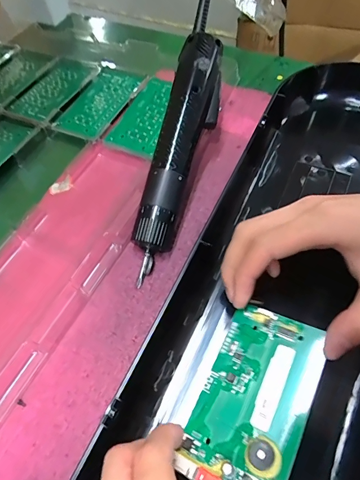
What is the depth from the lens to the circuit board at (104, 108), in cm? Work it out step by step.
Edge pixels: (128, 72), (71, 134)
Physical size parallel to the image plane: about 9.6 cm
Apparent size = sqrt((128 - 71)^2 + (134 - 72)^2) = 84 px
Focal length: about 360 px
Depth = focal length * physical size / apparent size = 360 * 9.6 / 84 = 41.1 cm
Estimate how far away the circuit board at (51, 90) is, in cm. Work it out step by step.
Edge pixels: (24, 117), (83, 63)
Physical size parallel to the image plane: about 9.8 cm
Apparent size = sqrt((83 - 24)^2 + (117 - 63)^2) = 80 px
Depth = focal length * physical size / apparent size = 360 * 9.8 / 80 = 44.1 cm
